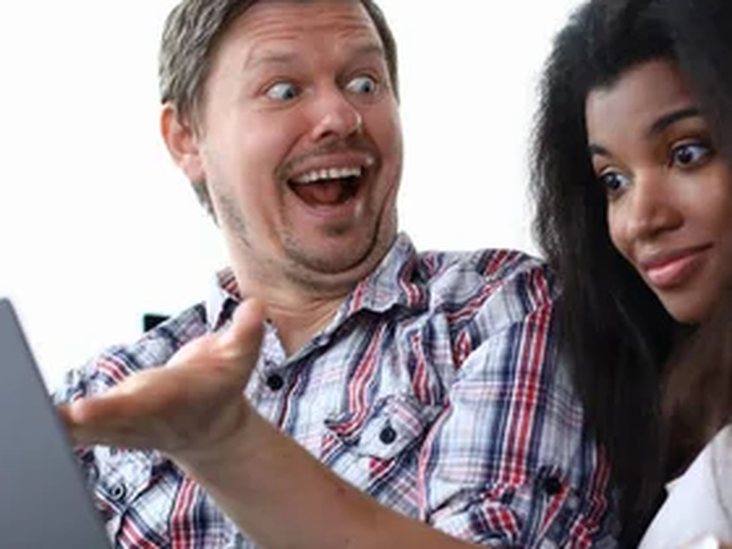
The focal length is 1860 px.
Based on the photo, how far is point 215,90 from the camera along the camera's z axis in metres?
1.81

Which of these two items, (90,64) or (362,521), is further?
(90,64)

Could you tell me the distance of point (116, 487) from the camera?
1.62 m

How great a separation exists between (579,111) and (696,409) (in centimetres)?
32

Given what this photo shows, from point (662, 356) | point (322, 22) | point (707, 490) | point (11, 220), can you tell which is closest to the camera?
point (707, 490)

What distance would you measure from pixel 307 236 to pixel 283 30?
20 centimetres

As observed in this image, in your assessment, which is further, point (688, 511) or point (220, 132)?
point (220, 132)

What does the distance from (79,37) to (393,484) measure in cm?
276

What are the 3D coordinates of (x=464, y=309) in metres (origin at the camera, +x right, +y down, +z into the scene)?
(0.08, 0.03, 1.58)

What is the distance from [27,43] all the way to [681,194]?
9.27 ft

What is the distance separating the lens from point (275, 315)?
5.75 ft

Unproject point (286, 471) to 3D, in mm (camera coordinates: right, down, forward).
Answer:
(-54, 133, 1253)

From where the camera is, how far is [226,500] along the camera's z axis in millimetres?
1268

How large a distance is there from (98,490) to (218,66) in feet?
1.44

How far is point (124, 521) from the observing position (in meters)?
1.60

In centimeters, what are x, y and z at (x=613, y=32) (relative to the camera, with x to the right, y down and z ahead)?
(18, -18, 139)

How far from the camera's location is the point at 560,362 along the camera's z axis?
149 cm

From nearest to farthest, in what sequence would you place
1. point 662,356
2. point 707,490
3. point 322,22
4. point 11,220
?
point 707,490
point 662,356
point 322,22
point 11,220

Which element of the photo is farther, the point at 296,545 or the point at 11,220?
the point at 11,220

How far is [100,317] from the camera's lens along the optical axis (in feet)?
12.9

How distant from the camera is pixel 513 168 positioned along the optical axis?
4.70m

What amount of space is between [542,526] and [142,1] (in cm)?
299

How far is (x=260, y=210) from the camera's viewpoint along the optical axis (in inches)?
69.5
